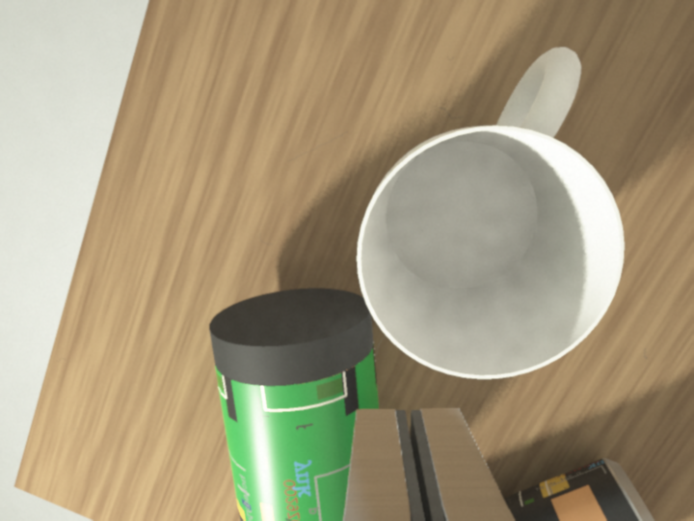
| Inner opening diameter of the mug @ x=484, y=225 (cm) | 7.4 |
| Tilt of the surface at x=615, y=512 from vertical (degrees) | 26 |
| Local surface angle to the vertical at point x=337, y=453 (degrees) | 56 |
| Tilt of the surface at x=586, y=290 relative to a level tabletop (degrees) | 89 |
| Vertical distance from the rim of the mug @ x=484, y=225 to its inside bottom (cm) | 6.9 |
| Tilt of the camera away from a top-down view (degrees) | 16 |
